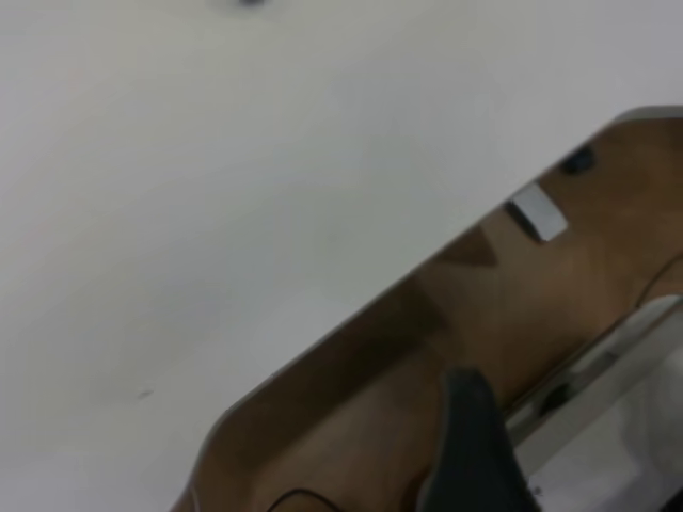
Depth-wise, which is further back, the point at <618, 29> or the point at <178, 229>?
The point at <618, 29>.
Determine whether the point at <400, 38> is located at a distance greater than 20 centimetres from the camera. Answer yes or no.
Yes.
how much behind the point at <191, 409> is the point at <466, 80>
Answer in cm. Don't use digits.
Eight centimetres.
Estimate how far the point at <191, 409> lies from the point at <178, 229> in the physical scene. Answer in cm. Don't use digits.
Ten centimetres.
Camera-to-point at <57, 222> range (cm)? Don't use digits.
Thirty-eight centimetres.
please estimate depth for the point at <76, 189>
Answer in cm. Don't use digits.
Thirty-eight centimetres.
